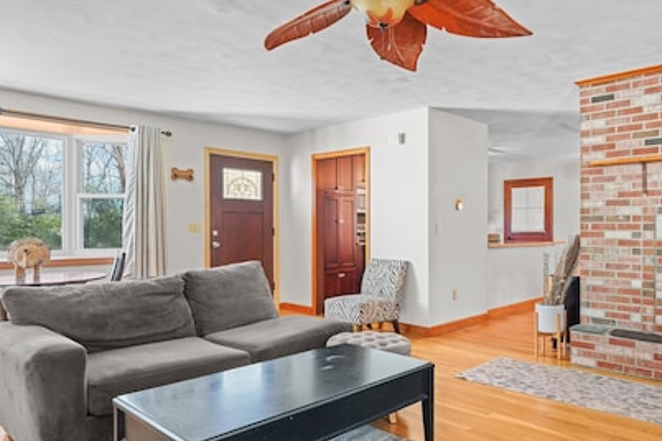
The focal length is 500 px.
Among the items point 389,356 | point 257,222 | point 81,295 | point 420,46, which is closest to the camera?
point 420,46

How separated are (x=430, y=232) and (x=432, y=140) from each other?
94cm

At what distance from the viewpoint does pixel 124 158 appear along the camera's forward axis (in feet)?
19.0

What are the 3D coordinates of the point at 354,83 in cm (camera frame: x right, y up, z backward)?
(22, 115, -418)

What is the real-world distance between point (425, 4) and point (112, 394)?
2.21 m

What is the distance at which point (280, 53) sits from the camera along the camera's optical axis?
3547mm

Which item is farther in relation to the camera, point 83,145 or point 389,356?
point 83,145

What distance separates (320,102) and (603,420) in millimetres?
3589

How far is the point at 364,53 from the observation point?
11.3 feet

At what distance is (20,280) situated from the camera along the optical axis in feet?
13.8

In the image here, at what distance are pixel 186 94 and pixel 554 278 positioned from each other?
3.77 m

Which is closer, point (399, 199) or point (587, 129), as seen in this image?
point (587, 129)

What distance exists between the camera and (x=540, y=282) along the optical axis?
22.7 feet

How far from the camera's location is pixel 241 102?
5.03 meters

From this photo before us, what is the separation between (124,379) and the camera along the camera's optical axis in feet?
8.37

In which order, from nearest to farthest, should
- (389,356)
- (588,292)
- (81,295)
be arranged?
(389,356)
(81,295)
(588,292)

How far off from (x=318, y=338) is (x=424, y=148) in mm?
2481

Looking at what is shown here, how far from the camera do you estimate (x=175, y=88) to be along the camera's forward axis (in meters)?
4.58

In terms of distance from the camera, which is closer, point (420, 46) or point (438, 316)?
point (420, 46)

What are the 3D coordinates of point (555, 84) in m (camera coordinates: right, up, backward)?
(1.89, 1.15, -3.97)

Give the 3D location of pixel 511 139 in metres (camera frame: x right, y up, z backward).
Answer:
(2.46, 1.11, -6.50)

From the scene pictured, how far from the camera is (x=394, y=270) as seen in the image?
5.18 m

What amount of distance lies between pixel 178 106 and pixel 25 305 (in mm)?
2851
